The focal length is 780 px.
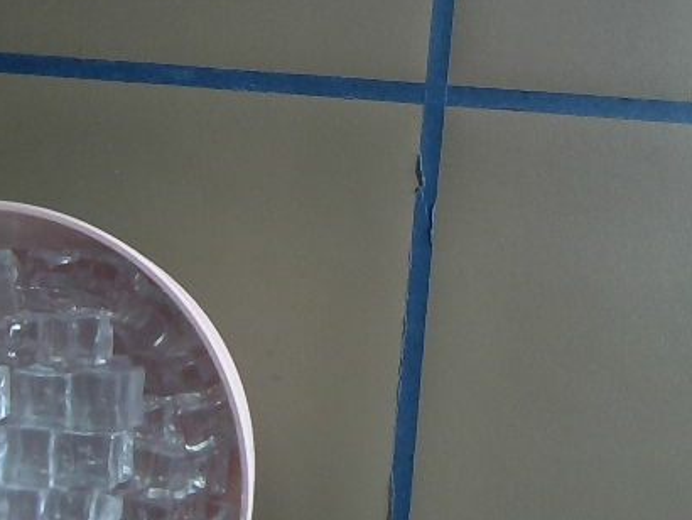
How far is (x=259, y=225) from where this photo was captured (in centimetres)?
37.7

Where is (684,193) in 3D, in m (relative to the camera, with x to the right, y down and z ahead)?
(0.158, -0.031, 0.354)

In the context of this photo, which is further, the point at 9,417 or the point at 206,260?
the point at 206,260

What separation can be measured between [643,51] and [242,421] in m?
0.25

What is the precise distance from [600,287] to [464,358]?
0.07 meters

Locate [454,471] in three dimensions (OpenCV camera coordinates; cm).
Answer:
(5.1, 9.9, 36.8)

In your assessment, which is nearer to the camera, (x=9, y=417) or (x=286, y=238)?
(x=9, y=417)

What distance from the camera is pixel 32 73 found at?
0.39m

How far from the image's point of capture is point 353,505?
37.4 centimetres

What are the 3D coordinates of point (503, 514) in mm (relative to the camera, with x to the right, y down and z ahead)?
(74, 118, 366)

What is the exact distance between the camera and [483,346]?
1.201 feet

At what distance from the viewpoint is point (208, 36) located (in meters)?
0.38

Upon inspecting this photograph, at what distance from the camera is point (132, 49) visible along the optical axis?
0.38 meters

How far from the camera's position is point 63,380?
326mm

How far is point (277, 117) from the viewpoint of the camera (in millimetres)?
375

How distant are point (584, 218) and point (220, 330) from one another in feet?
0.59

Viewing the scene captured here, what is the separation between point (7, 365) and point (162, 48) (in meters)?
0.16

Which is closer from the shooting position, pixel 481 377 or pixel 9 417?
pixel 9 417

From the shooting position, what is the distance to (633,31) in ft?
1.17

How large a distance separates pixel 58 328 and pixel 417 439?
16.6cm

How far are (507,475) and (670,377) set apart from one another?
0.09 metres
